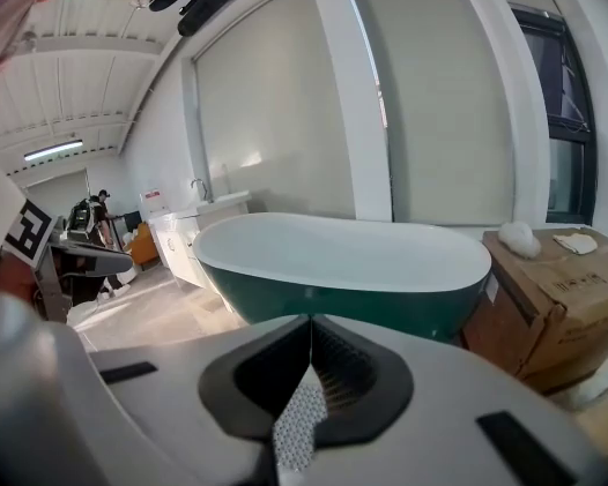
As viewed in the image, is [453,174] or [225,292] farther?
[453,174]

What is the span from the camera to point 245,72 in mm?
1044

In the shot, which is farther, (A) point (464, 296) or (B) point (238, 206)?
(B) point (238, 206)

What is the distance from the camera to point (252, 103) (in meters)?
1.142

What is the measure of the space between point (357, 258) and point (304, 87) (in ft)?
3.865

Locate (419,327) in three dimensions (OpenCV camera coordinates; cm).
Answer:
(33.5, 25.5, 43.6)

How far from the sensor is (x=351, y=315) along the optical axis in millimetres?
470

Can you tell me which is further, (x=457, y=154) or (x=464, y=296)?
(x=457, y=154)

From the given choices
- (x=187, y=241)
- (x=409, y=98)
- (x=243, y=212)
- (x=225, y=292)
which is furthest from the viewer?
(x=243, y=212)

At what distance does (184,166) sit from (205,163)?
254 millimetres

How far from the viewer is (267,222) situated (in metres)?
1.124

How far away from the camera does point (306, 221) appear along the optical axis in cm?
110.1

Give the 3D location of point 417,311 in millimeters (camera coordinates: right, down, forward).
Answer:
(301, 187, 405)

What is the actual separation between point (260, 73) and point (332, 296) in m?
1.624

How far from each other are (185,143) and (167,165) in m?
0.623

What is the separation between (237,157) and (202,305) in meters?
1.341

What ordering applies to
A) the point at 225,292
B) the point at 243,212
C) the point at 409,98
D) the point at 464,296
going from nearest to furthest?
the point at 464,296
the point at 225,292
the point at 409,98
the point at 243,212

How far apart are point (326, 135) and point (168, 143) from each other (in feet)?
6.599

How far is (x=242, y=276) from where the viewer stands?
1.768 feet

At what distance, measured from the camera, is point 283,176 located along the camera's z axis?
1283 mm

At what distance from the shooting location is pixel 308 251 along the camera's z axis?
1.062 meters

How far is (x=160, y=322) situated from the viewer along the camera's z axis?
3.914 feet

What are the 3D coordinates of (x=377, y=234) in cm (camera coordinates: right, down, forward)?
(39.1, -4.0, 88.7)
